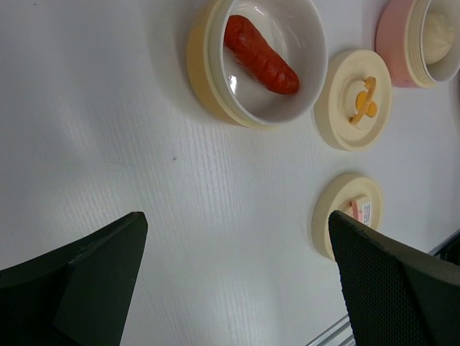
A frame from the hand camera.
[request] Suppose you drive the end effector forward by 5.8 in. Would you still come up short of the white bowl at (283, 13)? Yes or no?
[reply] yes
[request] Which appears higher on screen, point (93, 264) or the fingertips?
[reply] the fingertips
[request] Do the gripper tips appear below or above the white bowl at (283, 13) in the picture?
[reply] below
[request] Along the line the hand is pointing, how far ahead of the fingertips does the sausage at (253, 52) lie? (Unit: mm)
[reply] around 147 mm
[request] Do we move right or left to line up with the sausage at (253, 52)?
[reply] right
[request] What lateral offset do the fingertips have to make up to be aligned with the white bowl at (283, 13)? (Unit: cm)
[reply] 4.0 cm to the right
